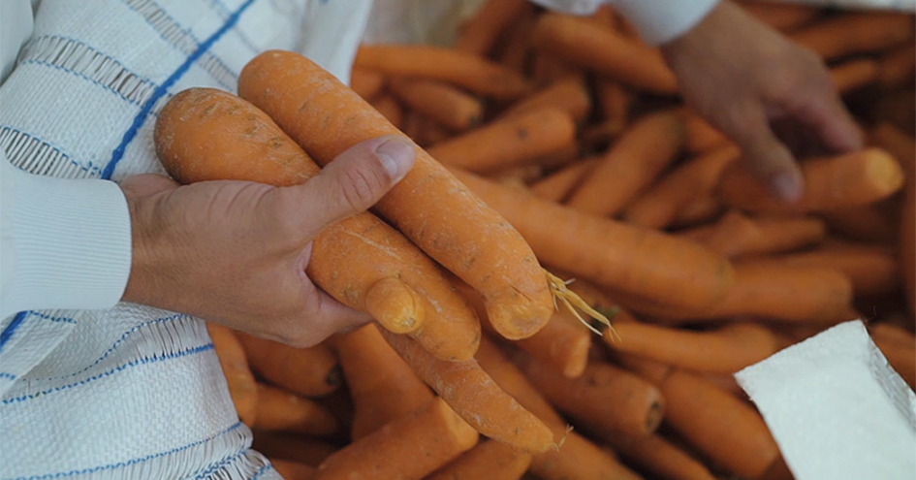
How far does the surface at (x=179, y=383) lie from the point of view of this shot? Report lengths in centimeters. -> roughly 64.7 cm
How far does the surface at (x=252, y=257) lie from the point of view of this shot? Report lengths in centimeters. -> roughly 58.0 cm
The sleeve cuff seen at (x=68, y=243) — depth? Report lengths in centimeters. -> roughly 56.7 cm
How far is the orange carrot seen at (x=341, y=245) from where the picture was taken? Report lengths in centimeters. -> roughly 61.8 cm
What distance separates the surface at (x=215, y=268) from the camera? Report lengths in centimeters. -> roughly 59.1 cm
